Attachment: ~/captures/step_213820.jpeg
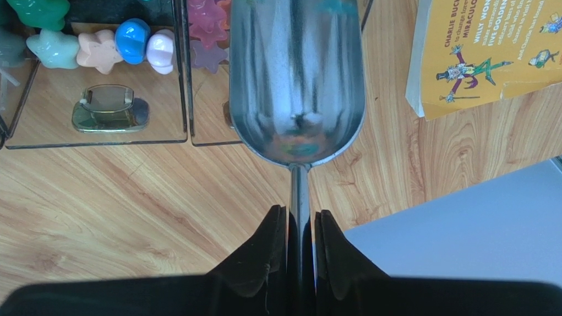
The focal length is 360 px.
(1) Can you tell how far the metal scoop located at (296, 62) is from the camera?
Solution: The camera is 4.7 inches from the metal scoop located at (296, 62).
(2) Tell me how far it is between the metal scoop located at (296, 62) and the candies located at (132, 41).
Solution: Looks like 4.4 inches.
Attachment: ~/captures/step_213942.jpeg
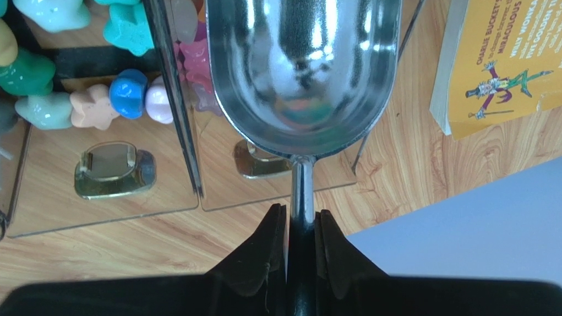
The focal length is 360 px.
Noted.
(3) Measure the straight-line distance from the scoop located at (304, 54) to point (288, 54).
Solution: The distance is about 0.2 inches.
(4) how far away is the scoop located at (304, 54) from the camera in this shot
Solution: The scoop located at (304, 54) sits about 4.8 inches away.
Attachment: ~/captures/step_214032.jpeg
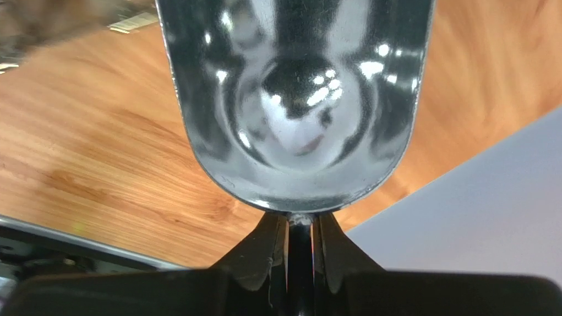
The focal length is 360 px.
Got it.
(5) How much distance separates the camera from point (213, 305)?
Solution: It's about 1.5 inches away.
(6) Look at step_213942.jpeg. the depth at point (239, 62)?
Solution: Roughly 4.8 inches.
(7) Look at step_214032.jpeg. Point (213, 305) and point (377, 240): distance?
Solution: 17.6 inches
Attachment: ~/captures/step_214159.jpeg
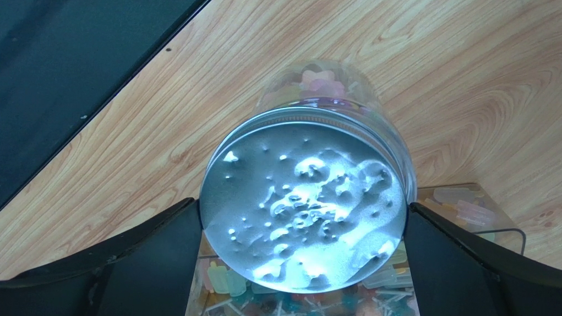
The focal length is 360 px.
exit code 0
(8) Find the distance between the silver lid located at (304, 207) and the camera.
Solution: It's about 5.2 inches away.
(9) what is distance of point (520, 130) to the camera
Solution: Point (520, 130) sits about 9.2 inches away.
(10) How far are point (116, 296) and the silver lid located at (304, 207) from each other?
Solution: My estimate is 2.7 inches.
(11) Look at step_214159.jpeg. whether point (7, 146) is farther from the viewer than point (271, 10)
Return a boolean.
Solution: true
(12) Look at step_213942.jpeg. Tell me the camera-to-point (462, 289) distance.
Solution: It's about 1.3 inches away.
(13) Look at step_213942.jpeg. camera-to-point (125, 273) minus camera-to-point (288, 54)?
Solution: Around 10.4 inches deeper.
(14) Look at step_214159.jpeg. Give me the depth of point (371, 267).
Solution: Depth: 5.4 inches.
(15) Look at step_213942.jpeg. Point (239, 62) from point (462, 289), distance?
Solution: The distance is about 4.1 inches.
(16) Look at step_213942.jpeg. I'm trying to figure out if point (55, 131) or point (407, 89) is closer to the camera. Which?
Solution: That's point (55, 131).
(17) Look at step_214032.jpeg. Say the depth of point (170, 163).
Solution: It's roughly 12.3 inches from the lens.
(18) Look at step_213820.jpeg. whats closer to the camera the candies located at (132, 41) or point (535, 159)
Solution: The candies located at (132, 41) is closer to the camera.
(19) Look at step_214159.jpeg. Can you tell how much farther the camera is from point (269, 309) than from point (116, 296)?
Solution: Approximately 8.7 inches.
